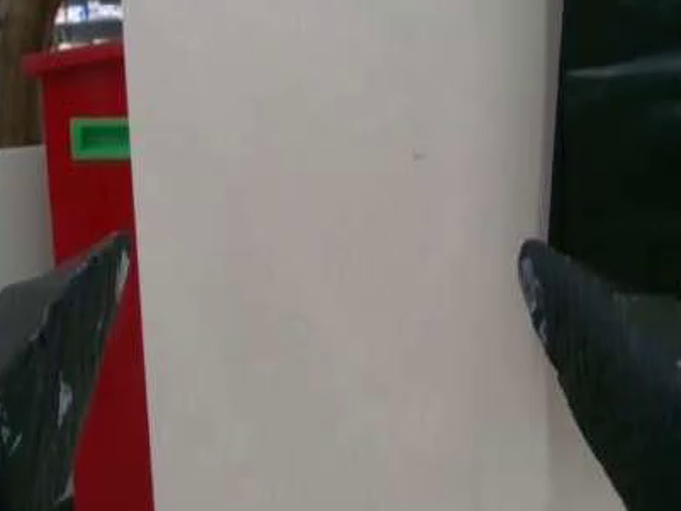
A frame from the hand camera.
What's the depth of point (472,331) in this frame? Estimated at 21.5 inches.
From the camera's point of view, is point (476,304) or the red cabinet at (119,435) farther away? That's the red cabinet at (119,435).
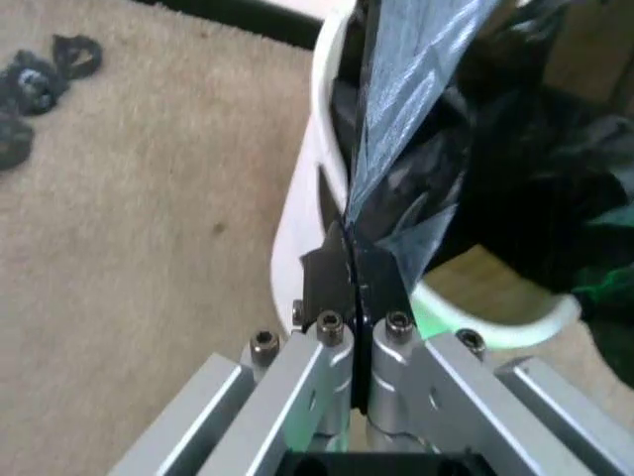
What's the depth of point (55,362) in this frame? Estimated at 13.2 inches.
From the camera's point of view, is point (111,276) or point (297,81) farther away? That's point (297,81).
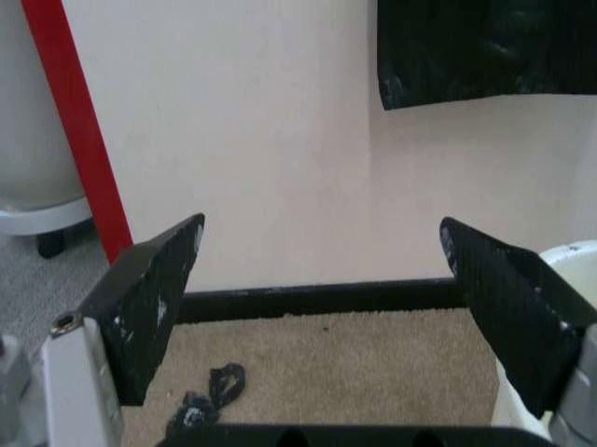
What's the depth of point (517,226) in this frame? Estimated at 20.1 inches.
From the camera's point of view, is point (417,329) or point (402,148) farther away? That's point (417,329).
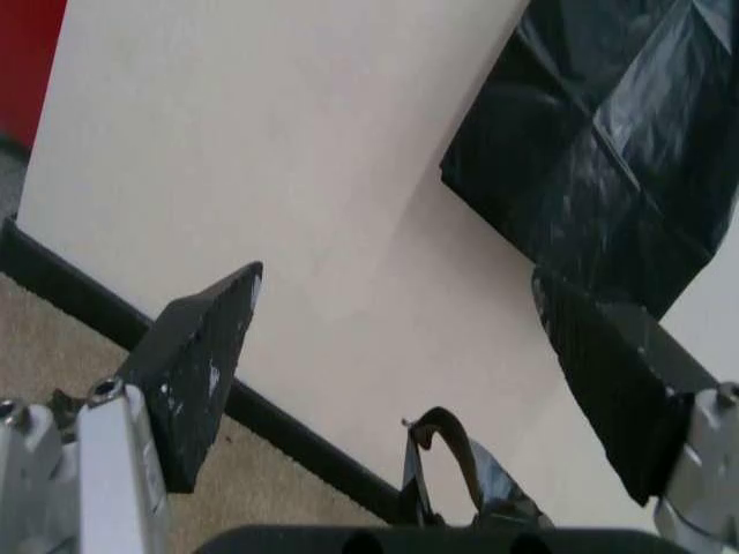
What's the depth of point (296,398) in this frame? Estimated at 22.2 inches.
